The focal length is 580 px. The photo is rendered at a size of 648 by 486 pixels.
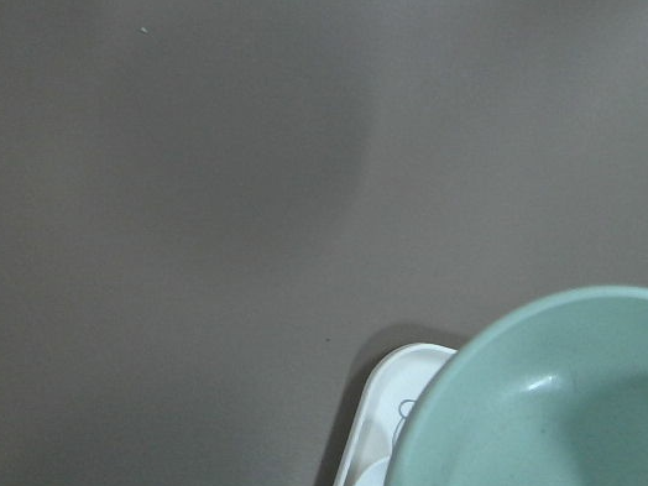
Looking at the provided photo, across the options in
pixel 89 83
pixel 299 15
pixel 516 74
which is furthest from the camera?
pixel 516 74

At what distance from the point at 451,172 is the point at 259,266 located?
125 millimetres

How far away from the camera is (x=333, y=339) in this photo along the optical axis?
1.042 feet

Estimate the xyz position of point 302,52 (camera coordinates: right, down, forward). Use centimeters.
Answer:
(-1.1, -10.0, 29.9)

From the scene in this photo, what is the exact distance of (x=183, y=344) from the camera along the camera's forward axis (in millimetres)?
292

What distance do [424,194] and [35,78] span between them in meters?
0.205

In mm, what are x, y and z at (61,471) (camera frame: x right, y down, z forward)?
(-124, 108, 278)

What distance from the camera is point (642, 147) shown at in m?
0.379

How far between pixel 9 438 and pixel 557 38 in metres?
0.370

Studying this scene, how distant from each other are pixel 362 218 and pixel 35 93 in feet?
0.559

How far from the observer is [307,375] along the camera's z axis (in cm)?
31.5

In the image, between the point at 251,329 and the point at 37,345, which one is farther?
the point at 251,329

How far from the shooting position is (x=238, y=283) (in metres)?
0.298

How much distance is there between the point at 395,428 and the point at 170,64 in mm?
232

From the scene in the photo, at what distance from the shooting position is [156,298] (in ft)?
0.937

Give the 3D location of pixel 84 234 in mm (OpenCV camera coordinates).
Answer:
(-112, -4, 272)

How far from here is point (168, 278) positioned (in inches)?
11.29

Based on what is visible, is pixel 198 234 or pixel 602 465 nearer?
pixel 602 465

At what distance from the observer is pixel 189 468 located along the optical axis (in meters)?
0.298

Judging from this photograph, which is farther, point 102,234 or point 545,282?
point 545,282

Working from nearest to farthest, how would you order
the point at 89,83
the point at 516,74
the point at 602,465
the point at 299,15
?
1. the point at 602,465
2. the point at 89,83
3. the point at 299,15
4. the point at 516,74

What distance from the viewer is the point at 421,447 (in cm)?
18.2

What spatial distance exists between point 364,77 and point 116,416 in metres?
0.215
